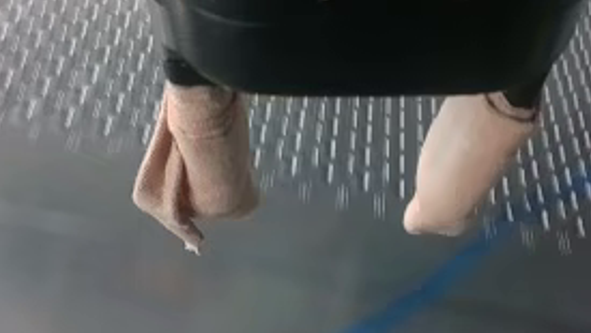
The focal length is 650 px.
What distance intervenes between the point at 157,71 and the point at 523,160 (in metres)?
0.224

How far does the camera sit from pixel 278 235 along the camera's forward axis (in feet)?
1.037

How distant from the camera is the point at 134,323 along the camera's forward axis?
0.269 metres

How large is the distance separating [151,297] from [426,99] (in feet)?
0.726

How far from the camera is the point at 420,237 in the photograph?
331 mm

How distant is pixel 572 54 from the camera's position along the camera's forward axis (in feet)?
1.598

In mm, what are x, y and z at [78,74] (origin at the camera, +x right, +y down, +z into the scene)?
(-124, -53, 374)

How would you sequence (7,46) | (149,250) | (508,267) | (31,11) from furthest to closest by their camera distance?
1. (31,11)
2. (7,46)
3. (508,267)
4. (149,250)

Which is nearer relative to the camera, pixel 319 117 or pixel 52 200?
pixel 52 200

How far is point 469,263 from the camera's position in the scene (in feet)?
1.068

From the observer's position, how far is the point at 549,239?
0.348 meters

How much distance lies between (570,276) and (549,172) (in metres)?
0.076

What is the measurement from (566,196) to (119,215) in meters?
0.247

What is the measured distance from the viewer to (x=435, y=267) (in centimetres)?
32.0

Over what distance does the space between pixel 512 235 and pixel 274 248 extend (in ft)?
0.424

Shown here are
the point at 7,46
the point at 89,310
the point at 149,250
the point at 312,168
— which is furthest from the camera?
the point at 7,46

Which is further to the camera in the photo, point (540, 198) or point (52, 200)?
point (540, 198)

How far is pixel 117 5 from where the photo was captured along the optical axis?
426 millimetres

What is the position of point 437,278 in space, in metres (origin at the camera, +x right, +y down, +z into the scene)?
(0.068, 0.054, 0.315)

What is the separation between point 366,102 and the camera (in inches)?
15.83

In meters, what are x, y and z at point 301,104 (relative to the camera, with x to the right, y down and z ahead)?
(0.004, -0.037, 0.389)

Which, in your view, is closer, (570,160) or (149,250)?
(149,250)
